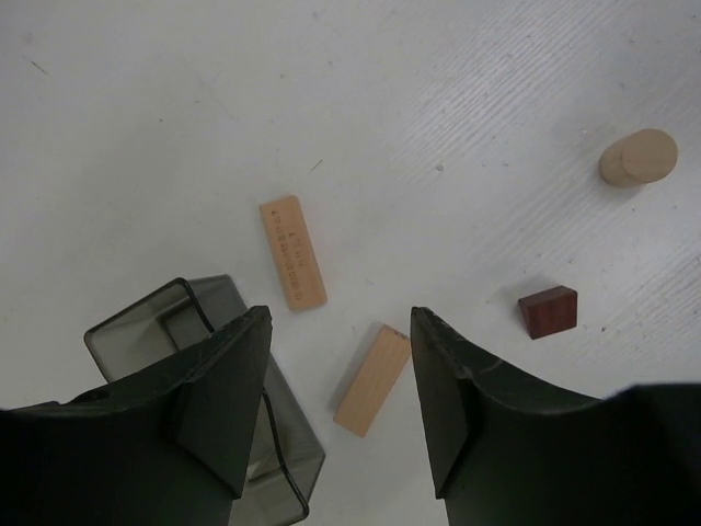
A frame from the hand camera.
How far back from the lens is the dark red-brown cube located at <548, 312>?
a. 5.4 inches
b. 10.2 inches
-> b.
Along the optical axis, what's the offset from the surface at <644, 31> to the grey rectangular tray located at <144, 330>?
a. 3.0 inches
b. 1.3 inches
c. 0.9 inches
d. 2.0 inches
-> d.
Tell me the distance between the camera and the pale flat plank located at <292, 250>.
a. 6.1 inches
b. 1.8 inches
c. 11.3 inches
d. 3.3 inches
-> c.
